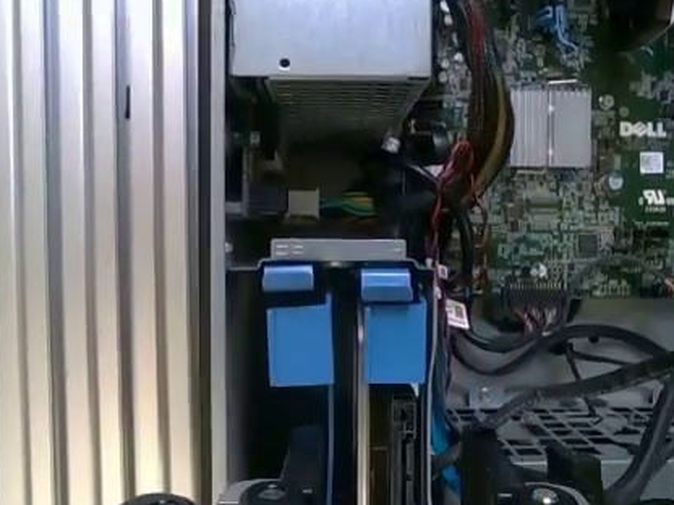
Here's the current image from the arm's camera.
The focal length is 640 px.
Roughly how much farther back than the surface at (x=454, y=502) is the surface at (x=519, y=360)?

Approximately 12.6 centimetres

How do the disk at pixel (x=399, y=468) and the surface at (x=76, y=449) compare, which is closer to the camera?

The disk at pixel (x=399, y=468)

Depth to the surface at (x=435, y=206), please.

Approximately 28.7 centimetres

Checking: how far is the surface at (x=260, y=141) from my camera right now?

Approximately 23.0 centimetres

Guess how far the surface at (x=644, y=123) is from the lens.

Approximately 34.9 centimetres

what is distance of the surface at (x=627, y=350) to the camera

Approximately 36.4 centimetres

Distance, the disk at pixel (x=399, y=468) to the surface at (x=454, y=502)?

Approximately 3.1 centimetres

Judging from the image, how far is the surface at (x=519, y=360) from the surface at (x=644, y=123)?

Approximately 14.7 centimetres

